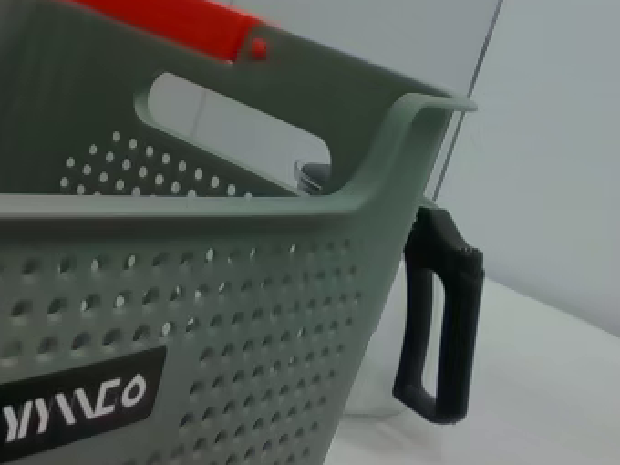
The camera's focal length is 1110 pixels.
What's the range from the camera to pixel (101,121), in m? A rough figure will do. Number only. 0.52
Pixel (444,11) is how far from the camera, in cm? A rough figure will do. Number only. 88
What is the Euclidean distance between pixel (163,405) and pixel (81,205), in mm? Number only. 83
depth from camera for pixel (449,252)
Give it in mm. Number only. 559
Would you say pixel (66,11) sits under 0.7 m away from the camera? yes
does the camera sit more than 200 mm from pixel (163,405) yes
